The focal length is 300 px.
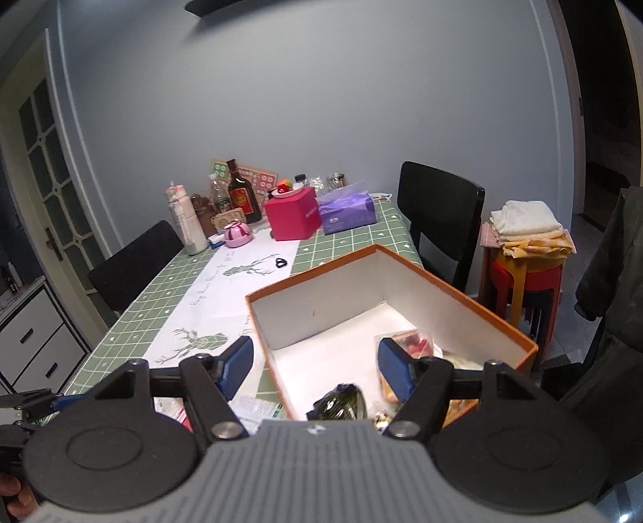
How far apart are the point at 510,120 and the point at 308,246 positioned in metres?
0.916

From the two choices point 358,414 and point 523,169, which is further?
point 523,169

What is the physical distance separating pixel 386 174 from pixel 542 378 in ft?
2.772

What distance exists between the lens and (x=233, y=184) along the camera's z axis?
1.078m

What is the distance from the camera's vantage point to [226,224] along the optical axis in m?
1.085

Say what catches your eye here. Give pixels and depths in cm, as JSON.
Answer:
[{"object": "dark green packet", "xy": [342, 402], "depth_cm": 32.1}]

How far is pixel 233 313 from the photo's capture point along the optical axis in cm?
60.7

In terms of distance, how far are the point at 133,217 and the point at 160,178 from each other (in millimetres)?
265

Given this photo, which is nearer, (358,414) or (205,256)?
(358,414)

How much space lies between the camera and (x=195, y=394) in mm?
70

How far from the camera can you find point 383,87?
2.915 feet

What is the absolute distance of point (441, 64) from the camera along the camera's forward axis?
817 millimetres

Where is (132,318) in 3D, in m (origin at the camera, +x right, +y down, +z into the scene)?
(-0.504, 0.131, 0.703)

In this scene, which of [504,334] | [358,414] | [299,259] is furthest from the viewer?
[299,259]

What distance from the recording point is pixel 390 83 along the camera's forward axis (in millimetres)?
879

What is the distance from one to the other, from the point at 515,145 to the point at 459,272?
72.6 centimetres

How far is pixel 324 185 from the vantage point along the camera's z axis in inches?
40.10

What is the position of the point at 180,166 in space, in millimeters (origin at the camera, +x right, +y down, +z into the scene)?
(-557, -419, 1081)
